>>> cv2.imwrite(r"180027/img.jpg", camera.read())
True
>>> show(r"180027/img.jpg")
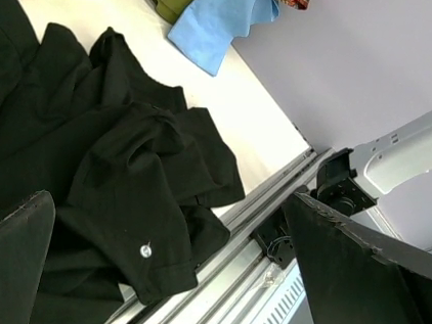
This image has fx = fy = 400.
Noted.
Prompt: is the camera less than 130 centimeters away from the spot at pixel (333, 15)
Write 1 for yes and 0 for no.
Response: 1

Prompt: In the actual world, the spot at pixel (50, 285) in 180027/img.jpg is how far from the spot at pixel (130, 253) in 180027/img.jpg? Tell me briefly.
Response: roughly 7.8 centimeters

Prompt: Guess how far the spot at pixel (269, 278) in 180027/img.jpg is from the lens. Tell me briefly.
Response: Roughly 57.0 centimeters from the viewpoint.

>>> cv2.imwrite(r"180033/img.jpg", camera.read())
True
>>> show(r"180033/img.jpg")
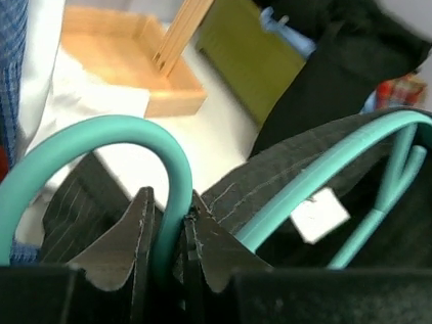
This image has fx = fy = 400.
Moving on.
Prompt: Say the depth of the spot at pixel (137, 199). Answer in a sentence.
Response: I'd estimate 13.0 centimeters.

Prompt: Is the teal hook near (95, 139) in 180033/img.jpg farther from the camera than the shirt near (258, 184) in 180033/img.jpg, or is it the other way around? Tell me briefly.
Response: Looks like the shirt.

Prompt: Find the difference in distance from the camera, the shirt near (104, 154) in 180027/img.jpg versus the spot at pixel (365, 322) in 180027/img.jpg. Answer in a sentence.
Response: I'd say 24.9 centimeters.

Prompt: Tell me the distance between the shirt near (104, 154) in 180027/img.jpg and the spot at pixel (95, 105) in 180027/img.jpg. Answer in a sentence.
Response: That's roughly 14.7 centimeters.

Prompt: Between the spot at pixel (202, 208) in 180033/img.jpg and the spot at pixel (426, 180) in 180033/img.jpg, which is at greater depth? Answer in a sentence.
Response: It would be the spot at pixel (426, 180) in 180033/img.jpg.

